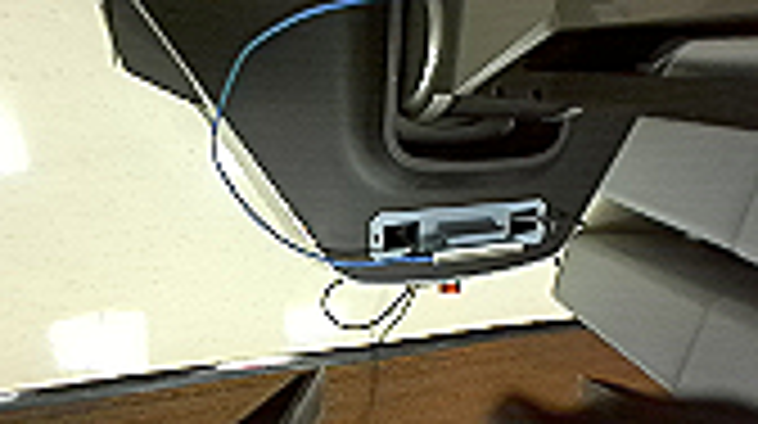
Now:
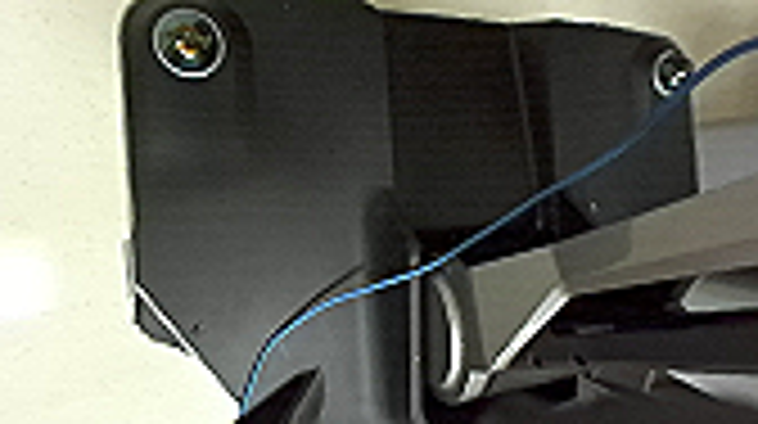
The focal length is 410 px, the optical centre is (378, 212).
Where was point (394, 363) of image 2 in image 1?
[373, 83]
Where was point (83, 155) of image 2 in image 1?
out of view
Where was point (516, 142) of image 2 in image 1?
out of view
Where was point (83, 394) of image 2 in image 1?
[67, 160]
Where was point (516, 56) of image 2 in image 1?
out of view
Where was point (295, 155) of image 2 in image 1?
out of view
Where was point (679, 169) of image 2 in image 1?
out of view
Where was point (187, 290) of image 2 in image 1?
out of view
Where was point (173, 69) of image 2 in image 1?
out of view
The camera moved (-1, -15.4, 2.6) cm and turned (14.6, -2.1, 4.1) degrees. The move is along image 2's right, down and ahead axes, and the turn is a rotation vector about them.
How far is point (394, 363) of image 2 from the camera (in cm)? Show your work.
Match in image 1: (373, 83)
Lens distortion: small
Without the rotation = (373, 83) rotated by (-14.6, 2.1, -4.1) degrees = (383, 192)
Parallax in y = 192 - 363 = -171 px
Pixels from centre = 192 - 212 = -20 px
Depth = (focal length * move down - pixels from centre * move ahead) / parallax = (410 * (-15.4) - (-20) * 2.6) / (-171) = (-6314 - (-52)) / (-171) = -6262 / (-171) = 36.6 cm
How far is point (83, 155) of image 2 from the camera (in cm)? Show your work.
Match in image 1: out of view, so can't triangulate
Depth: about 57.2 cm
